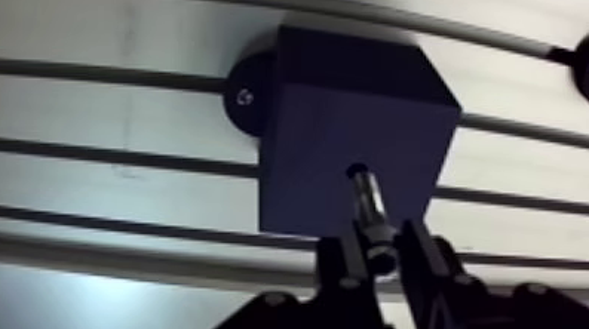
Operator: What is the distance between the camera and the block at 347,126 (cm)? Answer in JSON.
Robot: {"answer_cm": 22.9}
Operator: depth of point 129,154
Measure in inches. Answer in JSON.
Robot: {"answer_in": 12.4}
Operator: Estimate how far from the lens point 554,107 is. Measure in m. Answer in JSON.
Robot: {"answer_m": 0.311}
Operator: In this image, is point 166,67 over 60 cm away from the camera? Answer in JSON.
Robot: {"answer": false}
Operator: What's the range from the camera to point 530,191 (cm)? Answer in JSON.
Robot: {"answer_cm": 34.2}
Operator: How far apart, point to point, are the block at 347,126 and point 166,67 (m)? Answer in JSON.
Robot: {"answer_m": 0.107}
